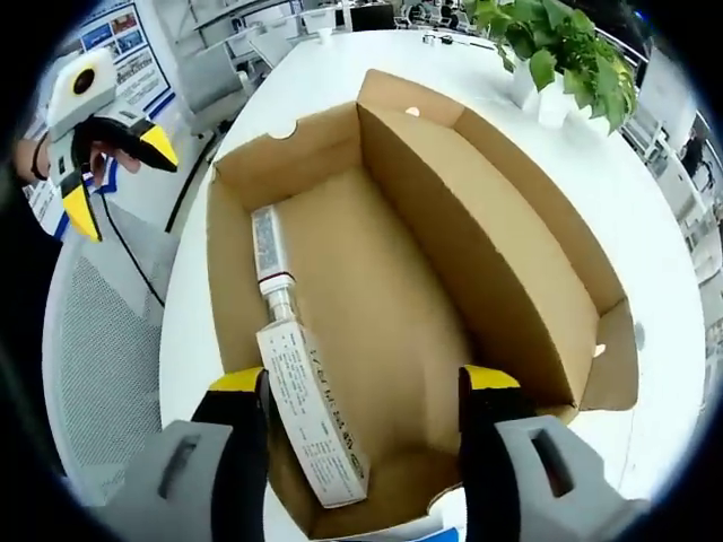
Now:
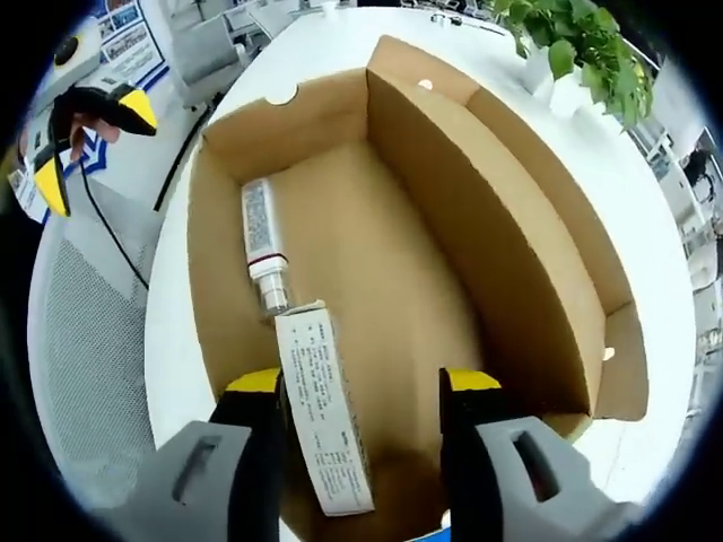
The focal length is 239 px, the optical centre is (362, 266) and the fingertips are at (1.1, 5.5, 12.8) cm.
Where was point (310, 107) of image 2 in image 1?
[308, 141]
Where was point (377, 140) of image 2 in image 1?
[371, 166]
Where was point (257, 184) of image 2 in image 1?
[264, 211]
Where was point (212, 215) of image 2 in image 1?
[227, 238]
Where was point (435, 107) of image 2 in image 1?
[419, 136]
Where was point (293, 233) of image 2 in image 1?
[298, 254]
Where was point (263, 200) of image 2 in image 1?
[271, 225]
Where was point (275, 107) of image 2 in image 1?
[277, 142]
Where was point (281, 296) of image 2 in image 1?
[288, 309]
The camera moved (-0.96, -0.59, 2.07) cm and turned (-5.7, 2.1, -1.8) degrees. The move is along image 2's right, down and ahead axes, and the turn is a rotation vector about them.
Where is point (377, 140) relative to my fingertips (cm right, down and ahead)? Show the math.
In image 1: (371, 166)
Lens distortion: too large to triangulate
Depth by eye ≈ 20.8 cm
Right of the camera ≈ 1.5 cm
Down from the camera ≈ -12.2 cm
From the fingertips = (right, down, depth) − fingertips = (1.5, -12.2, 20.8) − (1.1, 5.5, 12.8) = (0.4, -17.7, 8.0) cm
Between the fingers? no
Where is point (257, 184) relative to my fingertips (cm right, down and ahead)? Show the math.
In image 1: (264, 211)
Lens distortion: too large to triangulate
Depth by eye ≈ 18.5 cm
Right of the camera ≈ -9.2 cm
Down from the camera ≈ -7.2 cm
From the fingertips = (right, down, depth) − fingertips = (-9.2, -7.2, 18.5) − (1.1, 5.5, 12.8) = (-10.3, -12.7, 5.7) cm
Between the fingers? no
